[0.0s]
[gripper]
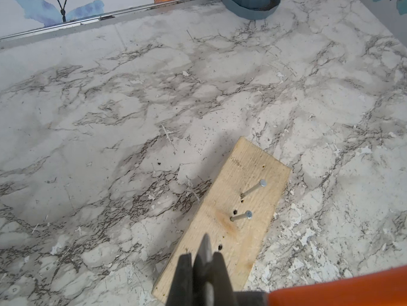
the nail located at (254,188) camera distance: 9.7 in
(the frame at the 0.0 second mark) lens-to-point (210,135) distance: 12.4 in
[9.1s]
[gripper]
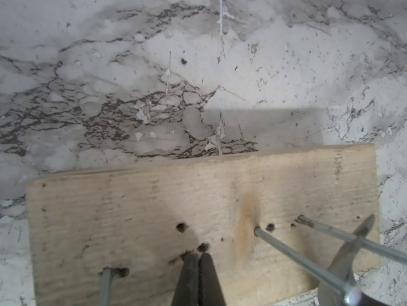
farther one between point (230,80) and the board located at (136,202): point (230,80)
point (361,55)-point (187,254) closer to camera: point (187,254)
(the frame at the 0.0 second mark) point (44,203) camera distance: 9.4 in
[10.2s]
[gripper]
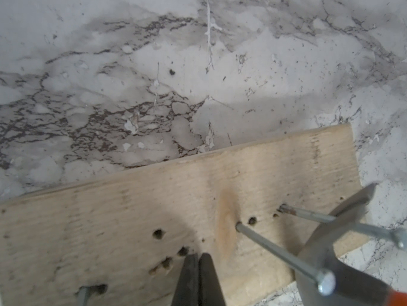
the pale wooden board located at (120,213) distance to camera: 3.3 in
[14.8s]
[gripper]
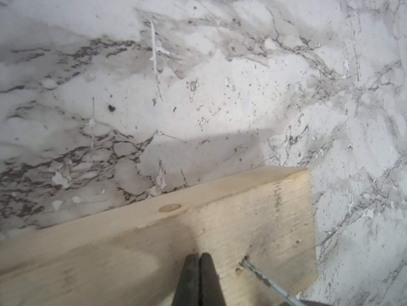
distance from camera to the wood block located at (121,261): 2.8 in
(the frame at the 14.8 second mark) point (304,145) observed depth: 7.1 in
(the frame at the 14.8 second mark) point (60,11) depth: 3.3 in
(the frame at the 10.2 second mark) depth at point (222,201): 4.0 in
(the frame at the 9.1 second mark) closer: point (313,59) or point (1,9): point (1,9)
